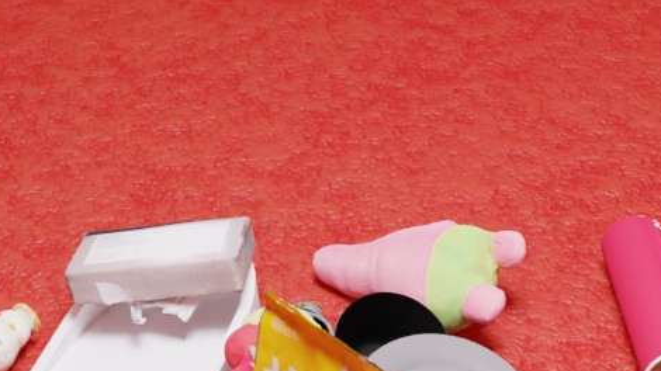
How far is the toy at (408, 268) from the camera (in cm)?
133.5
